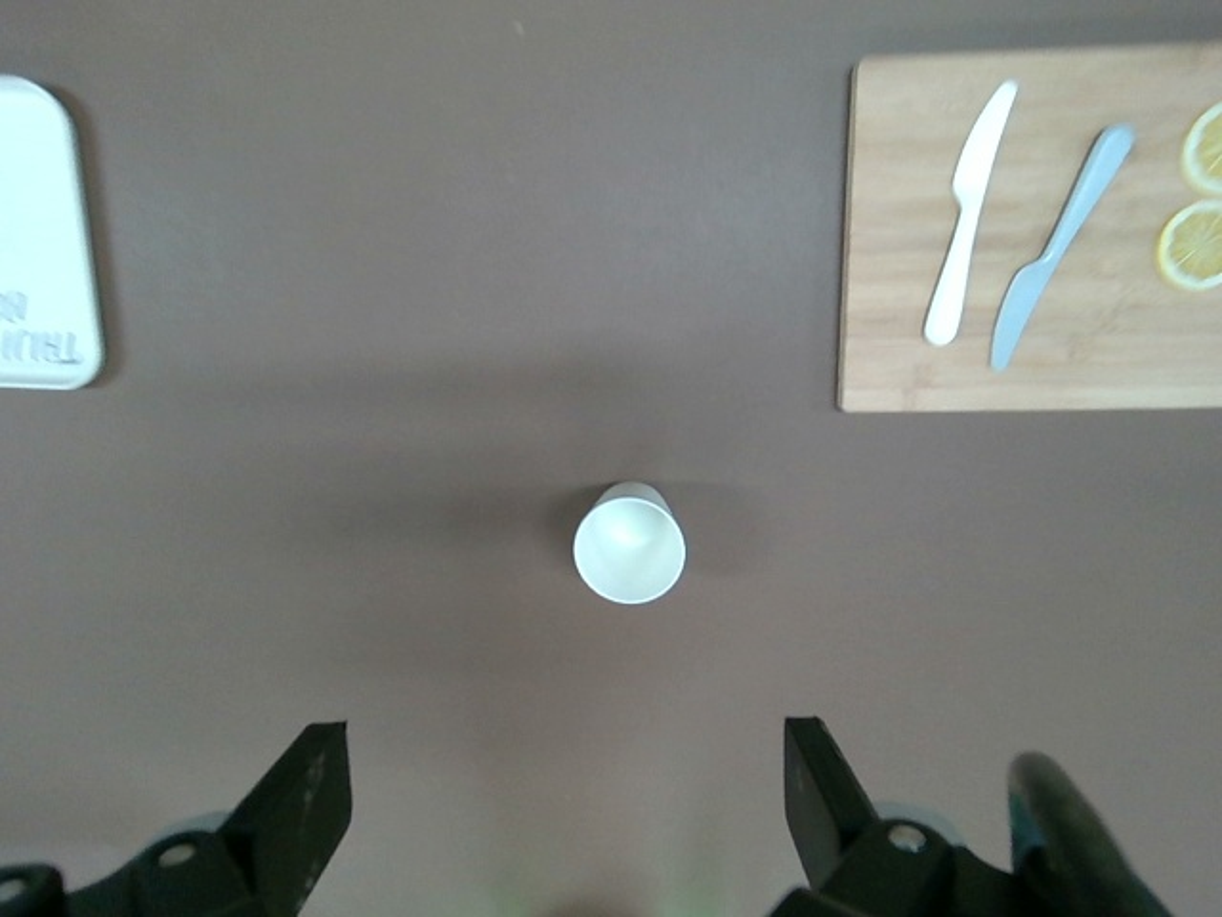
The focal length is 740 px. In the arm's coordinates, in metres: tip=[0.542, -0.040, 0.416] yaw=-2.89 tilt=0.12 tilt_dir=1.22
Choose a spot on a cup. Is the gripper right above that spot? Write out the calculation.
Cup: pixel (631, 553)
Going straight down, the gripper lands at: (632, 423)
Offset right in the picture ≈ -0.001 m
Offset up in the picture ≈ -0.093 m
Picture right, in the arm's axes = (cos(yaw), sin(yaw)) = (cos(-2.89), sin(-2.89)) = (-0.969, -0.249)
Picture up, in the arm's axes = (-sin(yaw), cos(yaw)) = (0.249, -0.969)
Move = offset right * picture right + offset up * picture up = -0.001 * (-0.969, -0.249) + (-0.093) * (0.249, -0.969) = (-0.022, 0.090) m
Goal = tip + move = (0.542, -0.040) + (-0.022, 0.090) = (0.520, 0.050) m
Length of the move = sqrt((-0.022)^2 + 0.090^2) = 0.093 m
Lined up (within 0.02 m)? 0.093 >= 0.02, so no
